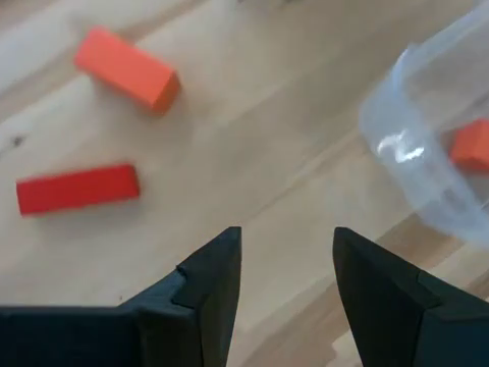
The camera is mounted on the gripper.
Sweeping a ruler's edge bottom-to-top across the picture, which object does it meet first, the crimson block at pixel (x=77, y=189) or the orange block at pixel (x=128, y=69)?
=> the crimson block
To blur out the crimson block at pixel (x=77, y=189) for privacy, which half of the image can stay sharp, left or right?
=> right
